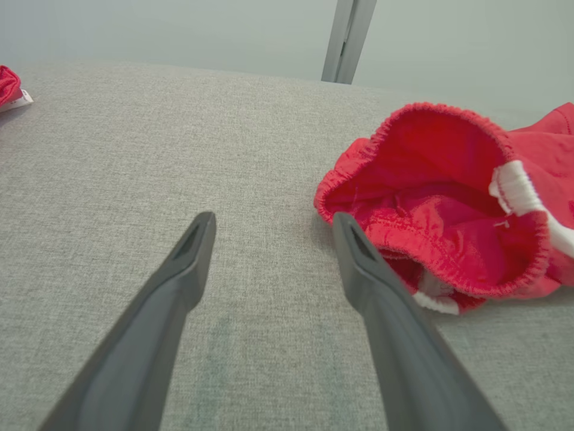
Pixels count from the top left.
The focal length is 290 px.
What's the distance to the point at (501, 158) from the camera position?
4.7in
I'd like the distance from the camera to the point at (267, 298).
6.0in
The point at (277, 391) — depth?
5.1in
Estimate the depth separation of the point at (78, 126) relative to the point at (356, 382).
3.5in
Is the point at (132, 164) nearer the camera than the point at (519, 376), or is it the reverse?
the point at (519, 376)
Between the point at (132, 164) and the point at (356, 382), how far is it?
7.6in
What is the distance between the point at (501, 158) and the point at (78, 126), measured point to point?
11.2in
